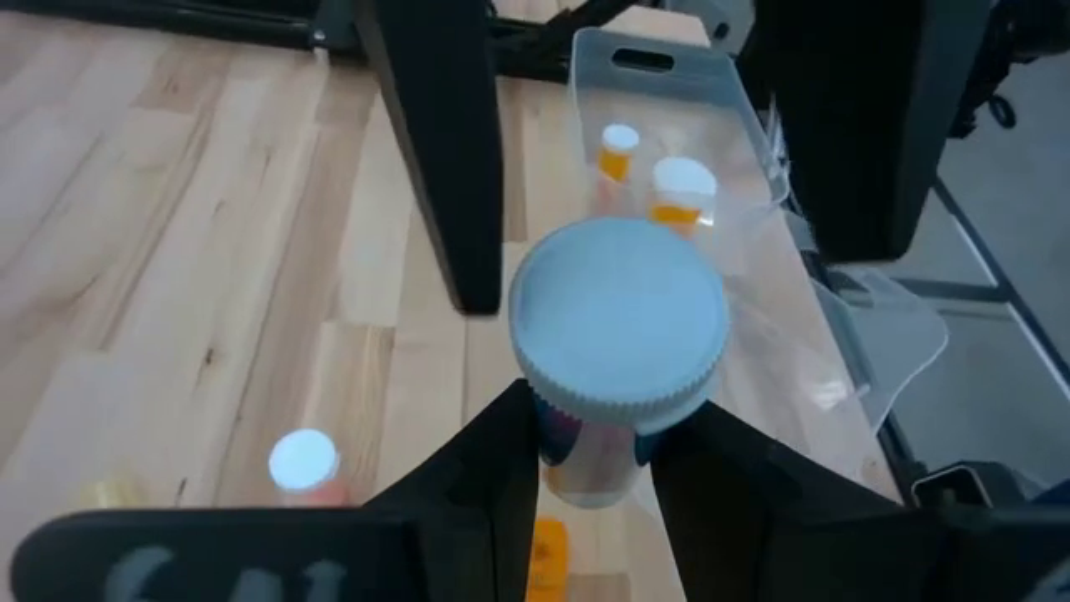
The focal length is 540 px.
From this photo, how wide is the white cap seen at (619, 311) (centimeters)?
2.5
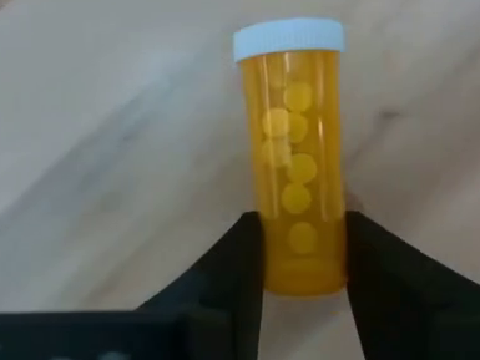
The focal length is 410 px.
From this photo, how wide is the yellowish medicine bottle seen at (287, 50) (centimeters)?
2.2
